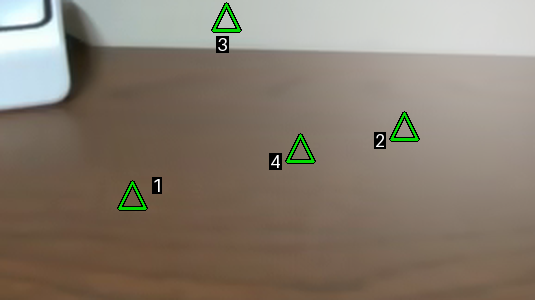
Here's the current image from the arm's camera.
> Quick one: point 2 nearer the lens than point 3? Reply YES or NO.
YES
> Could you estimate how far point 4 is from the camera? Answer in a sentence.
The camera depth at point 4 is 0.448 m.
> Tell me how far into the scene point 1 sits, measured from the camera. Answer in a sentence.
Measured from the camera, point 1 is 0.397 m away.
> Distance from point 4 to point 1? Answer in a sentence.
Between point 1 and point 4, the distance is 0.128 m.
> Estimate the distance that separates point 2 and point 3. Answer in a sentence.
The 3D distance between point 2 and point 3 comes to 0.218 m.
